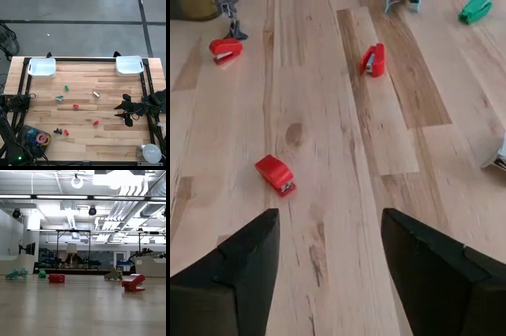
which one is more distant the table seen at (310,140) or pixel (245,322)
Reply in plain English. For the table seen at (310,140) versus pixel (245,322), the deeper object is the table seen at (310,140).
Next, the distance between the table seen at (310,140) and pixel (487,203). Reply in plain English. A straight line from the table seen at (310,140) to pixel (487,203) would be 162 mm long.
Estimate, in the real 3D scene, the distance from pixel (246,39) to pixel (465,224). Reply in plain English. The distance of pixel (246,39) from pixel (465,224) is about 346 mm.
pixel (418,117) vs pixel (487,203), which is further away
Reply in plain English. Of pixel (418,117) and pixel (487,203), the one with the larger depth is pixel (418,117).
Between pixel (465,224) and pixel (327,311), which is nearer the lens? Reply in plain English. Of pixel (465,224) and pixel (327,311), the one nearer the lens is pixel (327,311).
